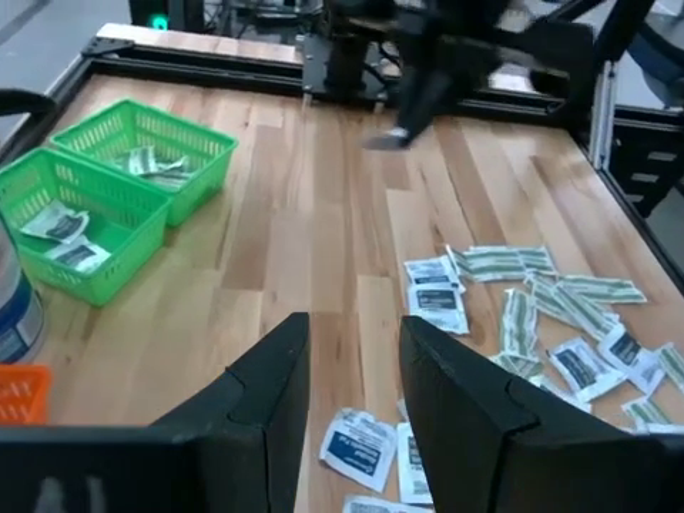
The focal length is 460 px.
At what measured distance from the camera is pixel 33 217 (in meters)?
0.435

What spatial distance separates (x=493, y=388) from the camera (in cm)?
7.1

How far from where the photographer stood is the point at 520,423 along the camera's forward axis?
6.1cm

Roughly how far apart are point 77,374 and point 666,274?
609 millimetres

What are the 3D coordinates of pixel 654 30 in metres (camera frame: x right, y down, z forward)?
(1.565, -1.133, 2.377)

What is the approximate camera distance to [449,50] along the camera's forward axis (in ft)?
1.030

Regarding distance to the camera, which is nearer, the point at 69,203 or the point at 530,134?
the point at 69,203

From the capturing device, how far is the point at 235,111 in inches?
25.52

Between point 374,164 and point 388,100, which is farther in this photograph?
point 388,100

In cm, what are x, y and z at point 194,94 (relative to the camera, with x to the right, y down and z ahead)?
(-21.5, -23.5, 66.2)

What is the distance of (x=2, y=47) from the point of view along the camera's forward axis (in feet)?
8.145

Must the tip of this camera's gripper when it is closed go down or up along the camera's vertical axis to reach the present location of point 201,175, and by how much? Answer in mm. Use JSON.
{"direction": "up", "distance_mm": 100}

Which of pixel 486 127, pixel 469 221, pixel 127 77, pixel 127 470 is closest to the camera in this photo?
pixel 127 470

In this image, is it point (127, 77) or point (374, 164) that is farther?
point (127, 77)

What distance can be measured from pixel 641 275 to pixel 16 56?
3.065 metres

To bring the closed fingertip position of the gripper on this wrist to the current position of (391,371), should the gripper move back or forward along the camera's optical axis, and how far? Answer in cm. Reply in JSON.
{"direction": "forward", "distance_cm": 28.0}

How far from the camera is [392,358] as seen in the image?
15.71 inches

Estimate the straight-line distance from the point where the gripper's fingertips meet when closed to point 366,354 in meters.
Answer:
0.296

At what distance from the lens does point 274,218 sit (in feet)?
1.646

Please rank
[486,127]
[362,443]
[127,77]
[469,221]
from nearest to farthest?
[362,443]
[469,221]
[127,77]
[486,127]

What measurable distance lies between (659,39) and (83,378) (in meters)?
2.895

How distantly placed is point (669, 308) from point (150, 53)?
771 millimetres

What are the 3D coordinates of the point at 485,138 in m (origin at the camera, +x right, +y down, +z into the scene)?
(0.213, -0.176, 0.700)

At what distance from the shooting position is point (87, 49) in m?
0.670

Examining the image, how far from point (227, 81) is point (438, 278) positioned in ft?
1.467

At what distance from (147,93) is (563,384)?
628 mm

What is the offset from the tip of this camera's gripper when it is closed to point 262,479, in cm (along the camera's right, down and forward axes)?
(-1.4, 0.5, -5.9)
